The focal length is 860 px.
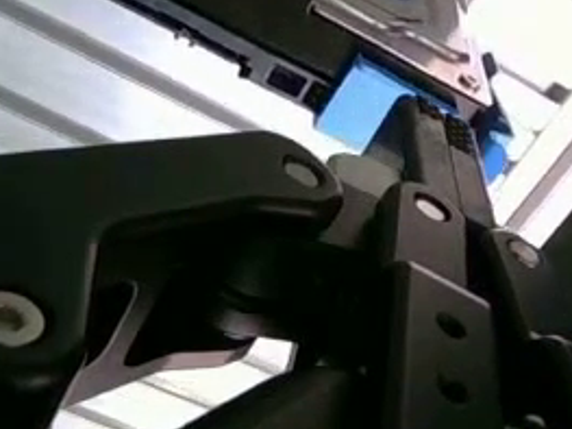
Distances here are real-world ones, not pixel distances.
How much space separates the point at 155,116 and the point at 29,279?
0.981 feet

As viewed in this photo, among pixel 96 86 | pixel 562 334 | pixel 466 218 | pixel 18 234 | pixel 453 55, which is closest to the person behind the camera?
pixel 18 234

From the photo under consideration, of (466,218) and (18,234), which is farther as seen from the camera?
(466,218)

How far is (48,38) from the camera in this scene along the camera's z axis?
1.171 ft

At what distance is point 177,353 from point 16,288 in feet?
0.111

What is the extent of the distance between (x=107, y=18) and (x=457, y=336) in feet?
0.941

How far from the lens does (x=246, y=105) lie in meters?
0.367

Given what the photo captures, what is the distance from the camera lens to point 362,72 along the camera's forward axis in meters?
0.182

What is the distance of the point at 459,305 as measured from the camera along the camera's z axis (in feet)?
0.321

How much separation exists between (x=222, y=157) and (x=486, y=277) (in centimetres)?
4.1

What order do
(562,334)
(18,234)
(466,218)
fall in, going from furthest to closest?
(466,218) > (562,334) > (18,234)

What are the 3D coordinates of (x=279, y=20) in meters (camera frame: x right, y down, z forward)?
(-0.001, -0.041, 0.182)

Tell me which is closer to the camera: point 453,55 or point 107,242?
point 107,242

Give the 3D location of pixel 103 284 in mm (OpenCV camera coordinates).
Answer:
(-20, 8, 96)

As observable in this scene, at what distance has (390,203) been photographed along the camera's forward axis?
0.121 m

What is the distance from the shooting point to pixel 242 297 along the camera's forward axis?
4.39 inches

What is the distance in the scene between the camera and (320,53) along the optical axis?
7.30 inches

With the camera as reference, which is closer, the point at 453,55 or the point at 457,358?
the point at 457,358

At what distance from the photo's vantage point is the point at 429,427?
77 mm

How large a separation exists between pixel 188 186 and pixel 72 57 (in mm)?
276

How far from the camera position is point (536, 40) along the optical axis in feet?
1.115

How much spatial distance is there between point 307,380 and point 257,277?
1.06 inches

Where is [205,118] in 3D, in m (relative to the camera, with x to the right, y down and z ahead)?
(-0.034, -0.041, 0.372)
